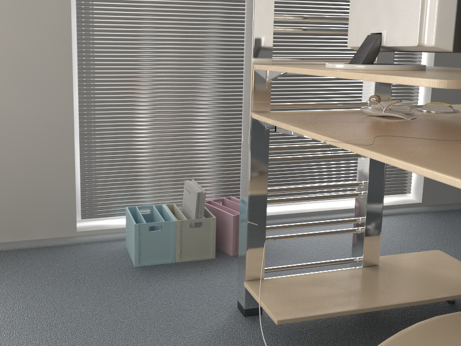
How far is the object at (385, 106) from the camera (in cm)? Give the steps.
Edges: (360, 109), (415, 117)
True size ≈ 17.5 cm
Size in pixels = √((415 - 360)² + (117 - 109)²) = 56 px
Focal length ≈ 500 px
Depth = focal length · true size / size in pixels = 500 · 17.5 / 56 = 156.2 cm
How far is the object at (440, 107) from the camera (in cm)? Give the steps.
Edges: (417, 108), (458, 110)
True size ≈ 14.3 cm
Size in pixels = √((458 - 417)² + (110 - 108)²) = 41 px
Depth = focal length · true size / size in pixels = 500 · 14.3 / 41 = 174.4 cm
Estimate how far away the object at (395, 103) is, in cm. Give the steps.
Edges: (368, 107), (413, 110)
True size ≈ 15.0 cm
Size in pixels = √((413 - 368)² + (110 - 107)²) = 45 px
Depth = focal length · true size / size in pixels = 500 · 15.0 / 45 = 166.7 cm
